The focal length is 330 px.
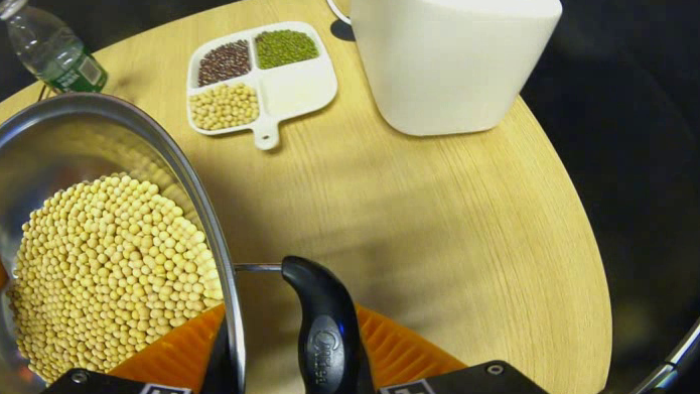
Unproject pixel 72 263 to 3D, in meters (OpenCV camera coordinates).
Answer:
(-0.173, 0.056, 0.146)

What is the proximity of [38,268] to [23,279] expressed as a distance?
2.5 centimetres

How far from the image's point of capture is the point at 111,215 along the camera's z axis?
0.164 meters

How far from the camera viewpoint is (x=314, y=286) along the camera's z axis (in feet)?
0.395

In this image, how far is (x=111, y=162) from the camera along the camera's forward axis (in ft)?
0.549

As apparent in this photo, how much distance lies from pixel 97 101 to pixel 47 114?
0.048 m

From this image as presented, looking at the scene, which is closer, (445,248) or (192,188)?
(192,188)

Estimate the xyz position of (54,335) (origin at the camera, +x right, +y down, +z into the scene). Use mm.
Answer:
(-189, 119, 129)

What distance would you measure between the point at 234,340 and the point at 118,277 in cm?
10.4

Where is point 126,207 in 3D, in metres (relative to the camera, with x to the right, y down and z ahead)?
(-0.140, 0.011, 0.169)

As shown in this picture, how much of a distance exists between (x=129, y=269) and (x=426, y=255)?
0.636 feet

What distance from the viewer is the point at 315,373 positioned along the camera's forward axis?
0.313 ft

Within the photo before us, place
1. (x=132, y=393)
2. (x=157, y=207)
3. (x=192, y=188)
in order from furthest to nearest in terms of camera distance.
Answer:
(x=157, y=207) → (x=192, y=188) → (x=132, y=393)

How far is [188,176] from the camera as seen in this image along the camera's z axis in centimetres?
11.5

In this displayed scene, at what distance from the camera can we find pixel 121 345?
135 millimetres

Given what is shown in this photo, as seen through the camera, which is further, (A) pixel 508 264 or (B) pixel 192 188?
(A) pixel 508 264

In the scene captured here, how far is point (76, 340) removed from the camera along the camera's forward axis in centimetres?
13.2

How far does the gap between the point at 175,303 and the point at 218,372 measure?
84mm

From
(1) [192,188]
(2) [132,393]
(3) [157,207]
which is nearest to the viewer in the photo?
(2) [132,393]

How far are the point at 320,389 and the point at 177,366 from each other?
4.7cm

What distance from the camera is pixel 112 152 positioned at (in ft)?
0.522

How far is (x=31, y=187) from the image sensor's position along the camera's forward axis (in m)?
0.151

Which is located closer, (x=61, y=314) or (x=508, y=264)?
(x=61, y=314)
